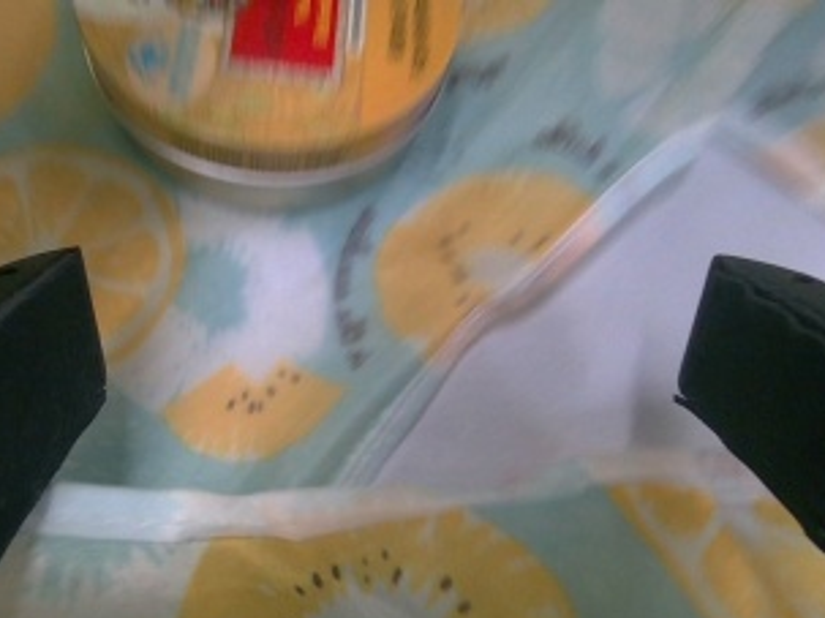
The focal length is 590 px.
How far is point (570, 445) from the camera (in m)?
0.114
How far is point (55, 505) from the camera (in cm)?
9.5
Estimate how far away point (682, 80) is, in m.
0.117
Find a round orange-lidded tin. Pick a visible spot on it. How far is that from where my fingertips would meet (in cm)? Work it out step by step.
Where the fingertips would meet: pixel (377, 301), depth: about 10.8 cm
Round orange-lidded tin: pixel (273, 93), depth: about 9.9 cm
Forward = object depth - fingertip depth = 9.9 - 10.8 = -0.9 cm
Right of the fingertips: about -1.8 cm
Down from the fingertips: about -3.4 cm
Straight-line distance = sqrt(forward^2 + right^2 + down^2) = sqrt((-0.9)^2 + (-1.8)^2 + (-3.4)^2) = 4.0 cm
